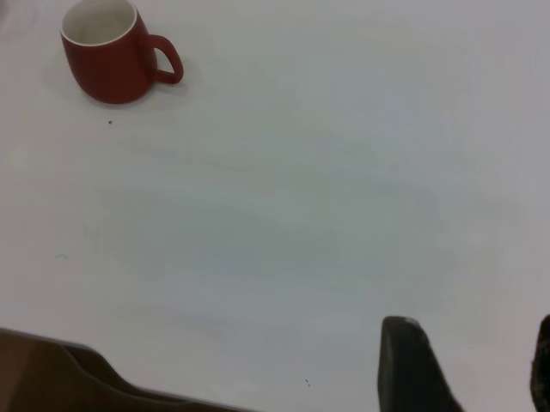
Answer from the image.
Which sits closer to the camera, the spot at [443, 21] or the spot at [128, 347], in this frame?
Answer:
The spot at [128, 347].
Estimate the distance between the camera and the spot at [379, 41].
Answer:
Around 63.4 centimeters.
Quick one: depth of the spot at [23, 267]?
Answer:
Around 50.3 centimeters.
Quick one: depth of the spot at [477, 136]?
Answer:
Around 56.1 centimeters.
